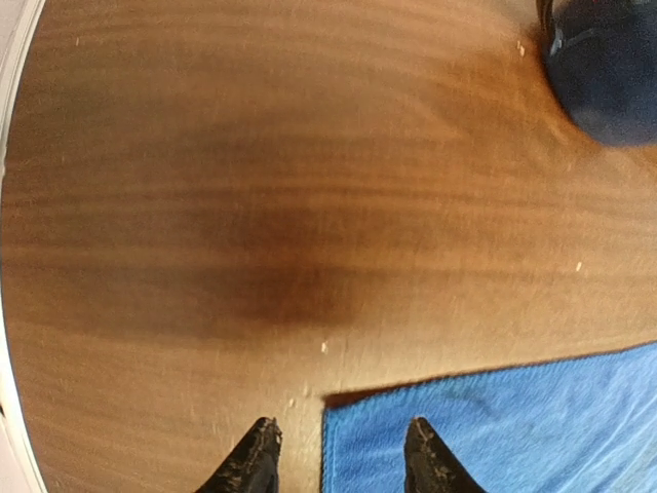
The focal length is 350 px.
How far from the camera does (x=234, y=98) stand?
0.115 meters

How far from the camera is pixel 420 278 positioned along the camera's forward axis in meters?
0.132

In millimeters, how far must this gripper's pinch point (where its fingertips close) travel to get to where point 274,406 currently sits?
44

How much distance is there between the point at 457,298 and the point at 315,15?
0.423 ft

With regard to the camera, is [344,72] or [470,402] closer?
[344,72]

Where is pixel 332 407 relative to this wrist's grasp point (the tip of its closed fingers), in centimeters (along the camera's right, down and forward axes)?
(-0.3, 0.8, 3.9)

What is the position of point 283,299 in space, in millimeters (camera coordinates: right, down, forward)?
(-19, 15, 125)

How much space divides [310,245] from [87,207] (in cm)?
9.0

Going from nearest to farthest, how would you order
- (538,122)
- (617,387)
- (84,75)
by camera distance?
(84,75) < (538,122) < (617,387)

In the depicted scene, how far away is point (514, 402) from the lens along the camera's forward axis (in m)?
0.144

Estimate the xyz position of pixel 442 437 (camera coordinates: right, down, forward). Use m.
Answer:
(0.049, 0.083, 0.140)

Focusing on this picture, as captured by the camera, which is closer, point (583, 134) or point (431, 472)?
point (431, 472)

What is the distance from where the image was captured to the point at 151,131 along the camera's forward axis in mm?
111

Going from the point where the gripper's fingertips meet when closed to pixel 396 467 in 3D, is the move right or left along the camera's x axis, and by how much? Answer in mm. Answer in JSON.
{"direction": "right", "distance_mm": 26}

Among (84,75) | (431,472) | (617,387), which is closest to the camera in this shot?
(431,472)

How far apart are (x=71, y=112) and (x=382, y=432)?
0.189m

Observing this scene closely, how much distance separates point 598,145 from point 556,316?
94 millimetres

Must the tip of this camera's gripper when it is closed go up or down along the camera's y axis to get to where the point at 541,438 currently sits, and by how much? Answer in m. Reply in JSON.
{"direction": "down", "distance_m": 0.047}

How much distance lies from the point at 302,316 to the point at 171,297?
50 mm

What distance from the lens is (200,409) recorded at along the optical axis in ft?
0.407

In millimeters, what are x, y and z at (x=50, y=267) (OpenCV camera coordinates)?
(-118, 4, 109)

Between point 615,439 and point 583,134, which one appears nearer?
point 583,134

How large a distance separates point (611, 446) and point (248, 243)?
10.59 inches

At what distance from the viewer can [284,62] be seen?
0.116 m

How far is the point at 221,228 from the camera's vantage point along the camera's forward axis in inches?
4.69

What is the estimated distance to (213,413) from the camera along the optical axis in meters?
0.125

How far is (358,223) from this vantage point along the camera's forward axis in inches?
4.97
